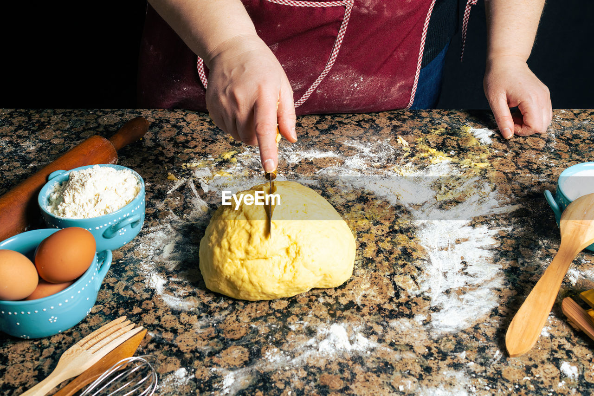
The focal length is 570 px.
estimated width of the brown egg at pixel <65, 254>: 4.5 centimetres
